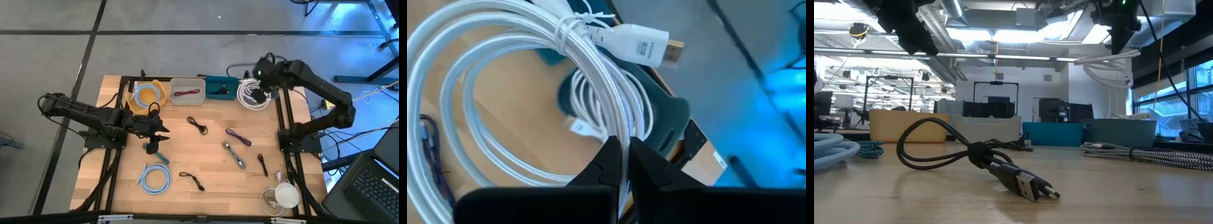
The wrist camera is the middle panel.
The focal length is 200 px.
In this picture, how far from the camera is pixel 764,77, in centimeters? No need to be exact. Roughly 168 centimeters.
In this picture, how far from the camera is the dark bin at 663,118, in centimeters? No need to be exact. Roughly 36 centimeters.
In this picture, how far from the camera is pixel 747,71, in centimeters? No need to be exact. Roughly 162 centimeters.
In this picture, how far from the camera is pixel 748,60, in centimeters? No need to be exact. Roughly 162 centimeters.
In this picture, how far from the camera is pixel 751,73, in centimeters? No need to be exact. Roughly 163 centimeters.
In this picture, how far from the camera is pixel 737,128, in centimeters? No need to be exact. Roughly 158 centimeters.
